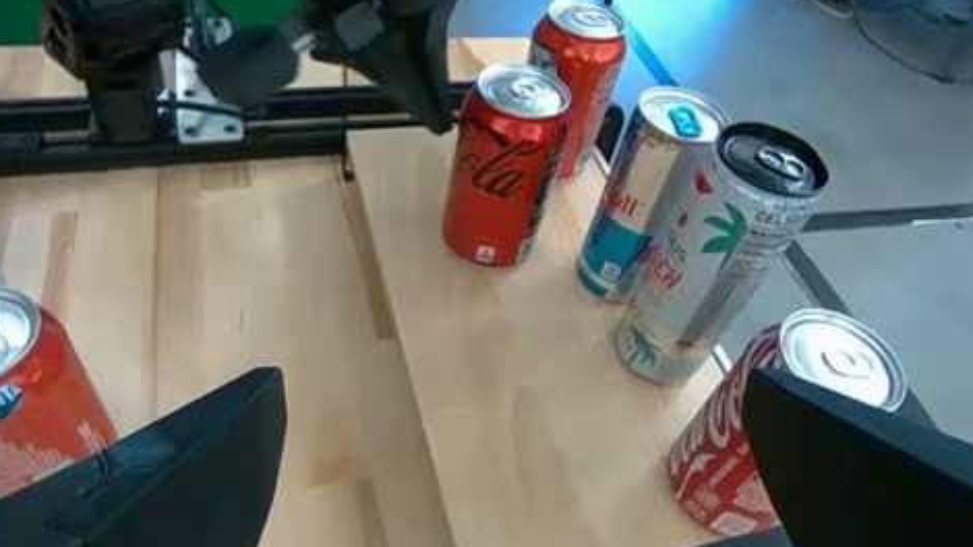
the red cola can at pixel (516, 104) distance (gripper tips): 29.1 centimetres
the blue Red Bull can at pixel (667, 150) left/right from fingers: Right 9.6 centimetres
the blue Red Bull can at pixel (667, 150) ahead of fingertips along the tool axis: 26.6 centimetres
